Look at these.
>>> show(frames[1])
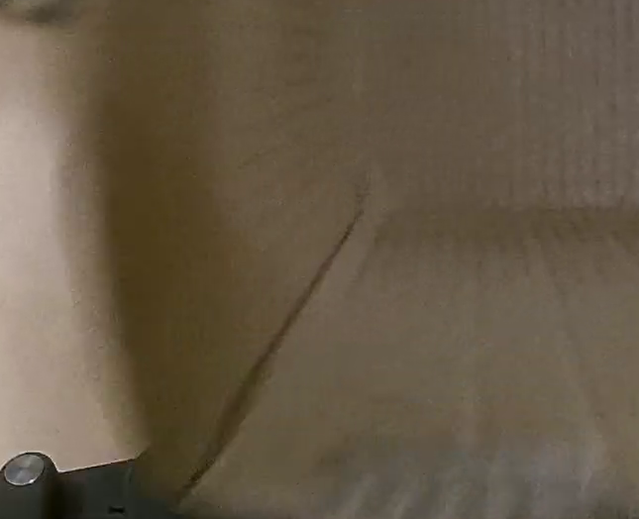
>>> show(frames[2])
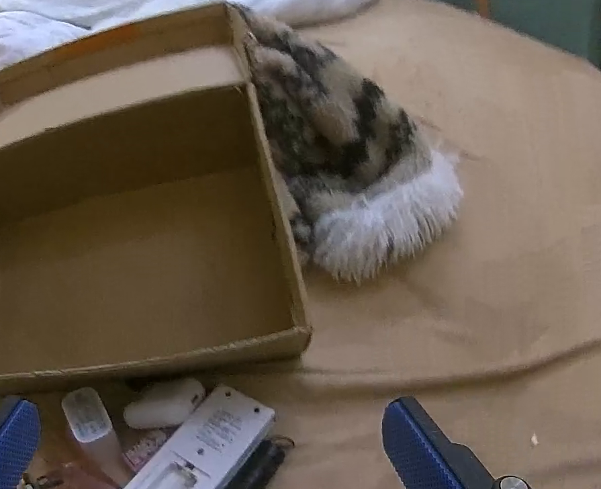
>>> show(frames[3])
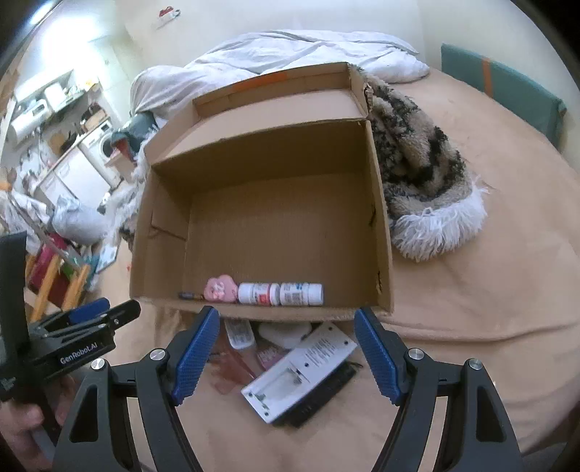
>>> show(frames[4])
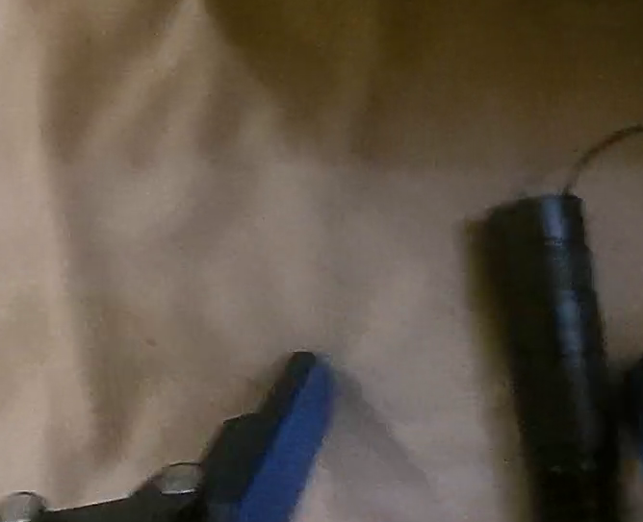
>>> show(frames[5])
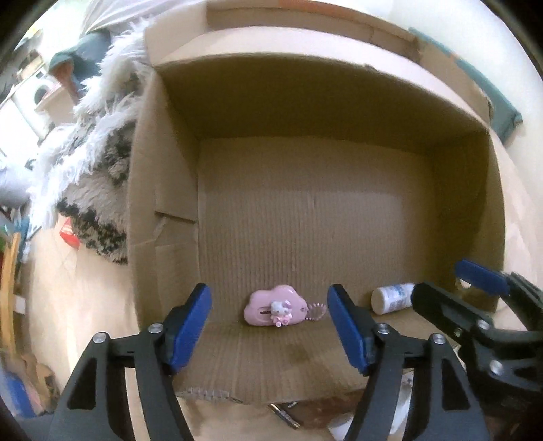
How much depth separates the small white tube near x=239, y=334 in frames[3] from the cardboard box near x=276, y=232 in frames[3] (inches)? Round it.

3 inches

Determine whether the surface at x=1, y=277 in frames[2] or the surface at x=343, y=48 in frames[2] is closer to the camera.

the surface at x=1, y=277 in frames[2]

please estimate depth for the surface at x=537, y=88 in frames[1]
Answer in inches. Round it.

5 inches

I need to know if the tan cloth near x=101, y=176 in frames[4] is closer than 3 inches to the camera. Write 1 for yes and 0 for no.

0

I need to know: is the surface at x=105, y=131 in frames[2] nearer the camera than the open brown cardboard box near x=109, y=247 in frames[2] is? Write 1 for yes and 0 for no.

1

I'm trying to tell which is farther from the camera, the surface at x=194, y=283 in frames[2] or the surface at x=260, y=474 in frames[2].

the surface at x=194, y=283 in frames[2]

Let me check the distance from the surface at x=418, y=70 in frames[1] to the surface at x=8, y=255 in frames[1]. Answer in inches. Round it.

5 inches

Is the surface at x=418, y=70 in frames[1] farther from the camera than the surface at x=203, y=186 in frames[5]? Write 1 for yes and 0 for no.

0

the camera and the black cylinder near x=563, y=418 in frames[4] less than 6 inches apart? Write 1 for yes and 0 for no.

1

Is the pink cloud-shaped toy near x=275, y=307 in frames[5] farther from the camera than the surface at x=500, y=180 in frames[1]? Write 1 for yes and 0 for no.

1

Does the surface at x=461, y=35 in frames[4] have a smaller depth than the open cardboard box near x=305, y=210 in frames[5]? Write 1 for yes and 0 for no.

1

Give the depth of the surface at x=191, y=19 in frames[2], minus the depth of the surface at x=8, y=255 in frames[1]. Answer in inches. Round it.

9 inches

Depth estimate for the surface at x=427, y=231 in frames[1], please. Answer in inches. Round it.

5 inches

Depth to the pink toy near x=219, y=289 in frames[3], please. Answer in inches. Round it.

11 inches

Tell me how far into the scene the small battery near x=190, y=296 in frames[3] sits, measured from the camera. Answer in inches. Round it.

12 inches

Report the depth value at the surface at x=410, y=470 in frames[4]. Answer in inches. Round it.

4 inches

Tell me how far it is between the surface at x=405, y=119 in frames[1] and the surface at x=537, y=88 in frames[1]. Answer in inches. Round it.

1 inch

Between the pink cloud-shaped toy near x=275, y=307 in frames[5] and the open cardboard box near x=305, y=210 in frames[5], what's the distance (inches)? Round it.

3 inches

